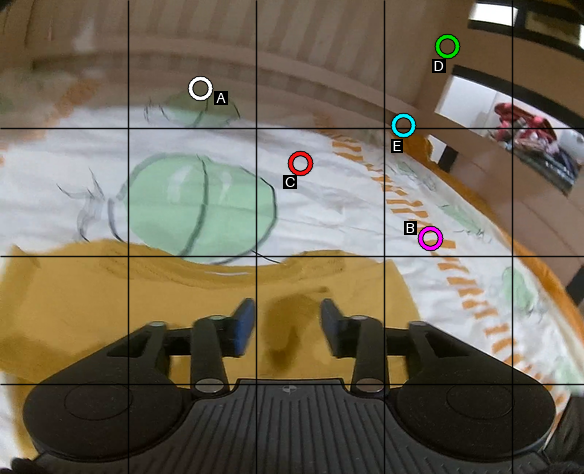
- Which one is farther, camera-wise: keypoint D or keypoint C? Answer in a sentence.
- Between keypoint D and keypoint C, the more distant from the lens is keypoint D.
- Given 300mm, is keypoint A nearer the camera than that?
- no
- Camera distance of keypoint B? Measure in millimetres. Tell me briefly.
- The camera sees keypoint B at a depth of 462mm.
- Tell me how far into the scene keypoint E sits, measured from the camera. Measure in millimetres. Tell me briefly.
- The z-distance from the camera to keypoint E is 1112mm.
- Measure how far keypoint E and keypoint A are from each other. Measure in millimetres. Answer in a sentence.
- The segment joining keypoint E and keypoint A has a length of 904mm.
